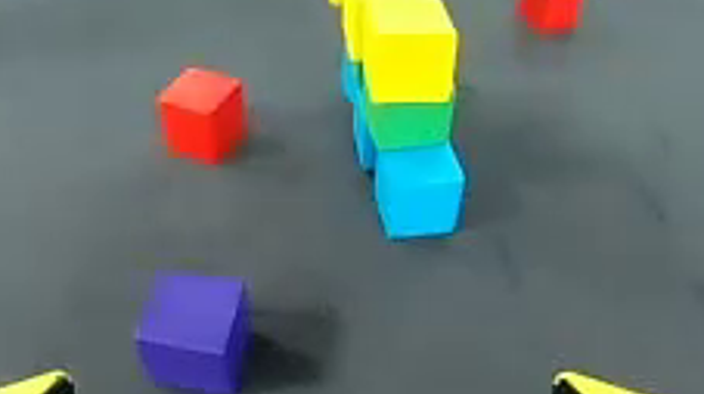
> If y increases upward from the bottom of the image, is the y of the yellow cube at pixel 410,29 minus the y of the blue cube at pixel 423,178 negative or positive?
positive
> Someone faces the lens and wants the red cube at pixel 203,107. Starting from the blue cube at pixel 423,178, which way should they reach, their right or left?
right
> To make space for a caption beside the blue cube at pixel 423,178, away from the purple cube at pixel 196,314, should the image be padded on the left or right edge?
right
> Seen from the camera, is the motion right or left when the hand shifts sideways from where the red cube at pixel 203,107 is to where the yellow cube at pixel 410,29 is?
right
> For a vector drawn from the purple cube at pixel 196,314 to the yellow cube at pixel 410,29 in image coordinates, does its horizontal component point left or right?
right
